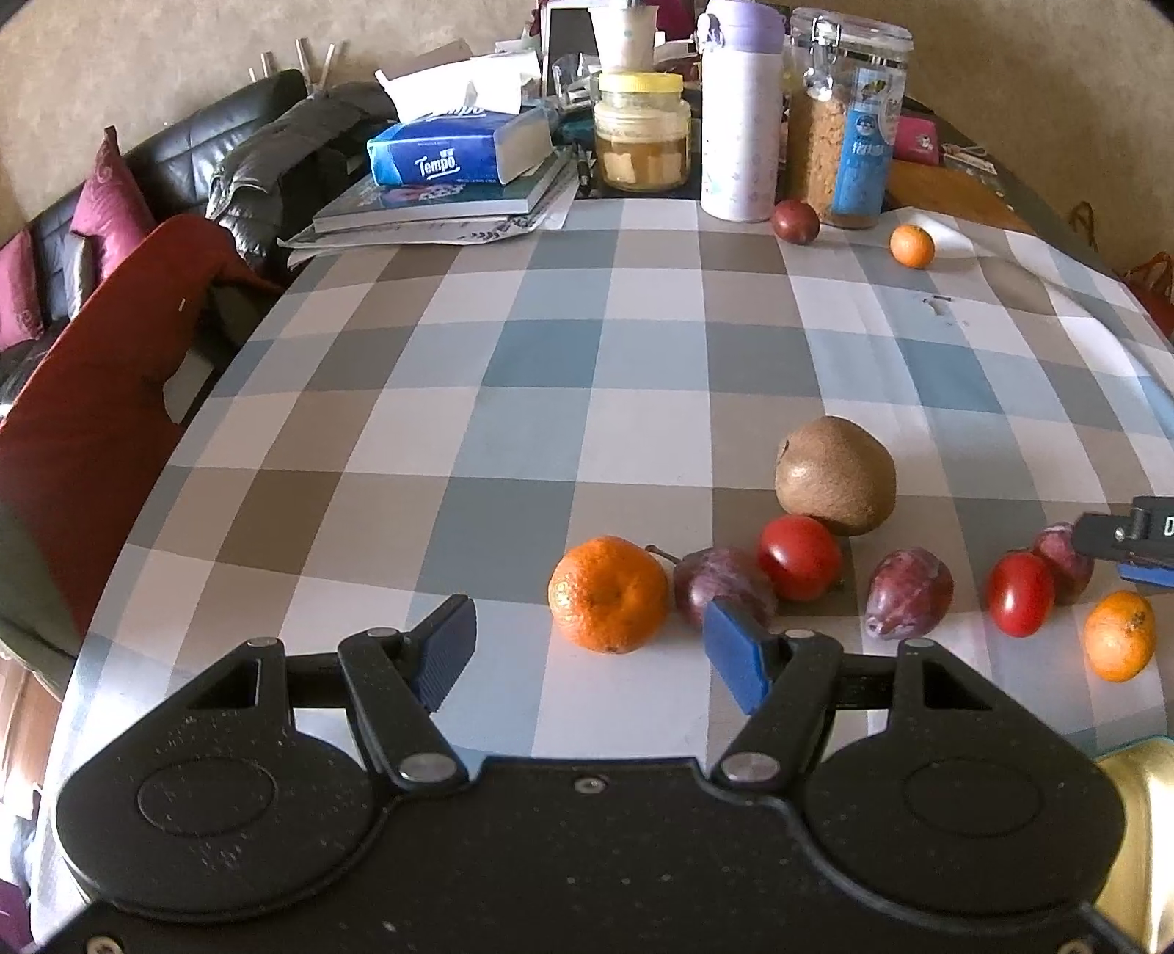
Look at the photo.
(1) The mandarin located at (x=609, y=591): how wide, in millimetres? No need to be exact. Number only.
Solution: 43
(2) Guess how far the dull purple plum located at (x=910, y=588) is from the lens. Answer in millimetres. No need to be exact. Number only.
Solution: 176
